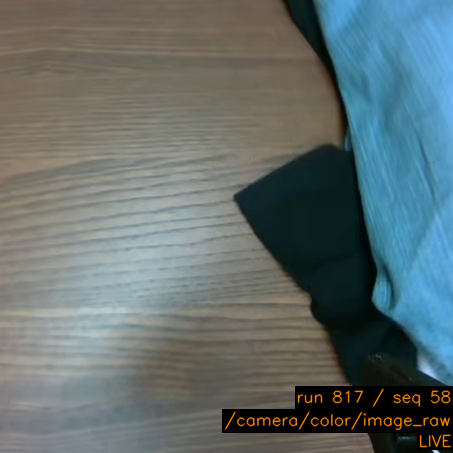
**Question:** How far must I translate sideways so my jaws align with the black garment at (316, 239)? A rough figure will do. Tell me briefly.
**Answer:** It comes to 11 cm to the right.

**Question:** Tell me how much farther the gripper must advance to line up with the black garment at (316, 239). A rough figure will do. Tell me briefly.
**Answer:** Approximately 21 cm.

